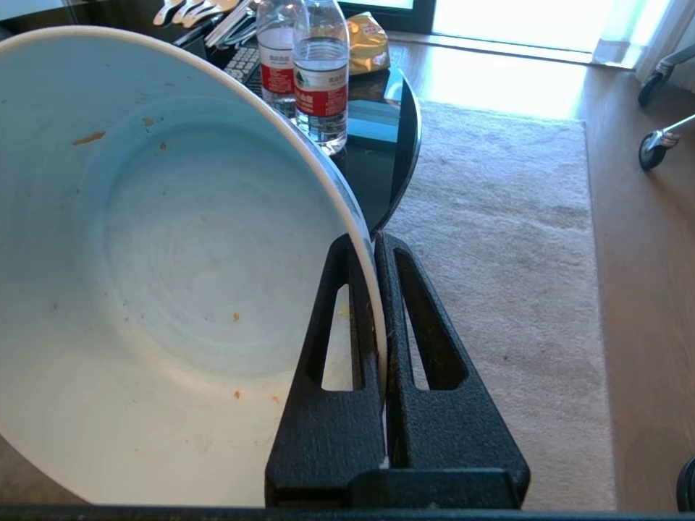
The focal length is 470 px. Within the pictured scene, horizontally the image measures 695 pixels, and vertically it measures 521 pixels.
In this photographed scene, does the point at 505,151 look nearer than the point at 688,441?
No

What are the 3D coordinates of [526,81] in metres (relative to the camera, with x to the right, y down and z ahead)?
(0.614, -0.616, 1.624)

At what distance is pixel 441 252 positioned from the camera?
3.583ft

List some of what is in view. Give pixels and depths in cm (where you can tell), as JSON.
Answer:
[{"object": "rug", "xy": [505, 289], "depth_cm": 101.2}, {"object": "dish", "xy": [121, 267]}]

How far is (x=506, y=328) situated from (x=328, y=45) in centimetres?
66.2

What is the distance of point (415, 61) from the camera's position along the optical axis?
1717mm

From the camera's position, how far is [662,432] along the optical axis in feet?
2.63

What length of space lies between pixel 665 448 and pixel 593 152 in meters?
0.86

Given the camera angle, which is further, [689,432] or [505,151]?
[505,151]

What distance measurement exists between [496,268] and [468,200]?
0.24 meters

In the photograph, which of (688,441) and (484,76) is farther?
(484,76)

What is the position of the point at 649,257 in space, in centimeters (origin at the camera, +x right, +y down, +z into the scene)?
(68.9, -0.7, 108.6)

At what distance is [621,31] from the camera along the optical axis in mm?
1612

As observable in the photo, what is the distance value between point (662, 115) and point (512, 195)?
2.237 feet

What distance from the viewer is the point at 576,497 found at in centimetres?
73.0

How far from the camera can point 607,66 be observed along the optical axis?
1695 millimetres

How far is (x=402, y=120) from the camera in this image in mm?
675

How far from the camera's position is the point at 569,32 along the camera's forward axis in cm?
177.1
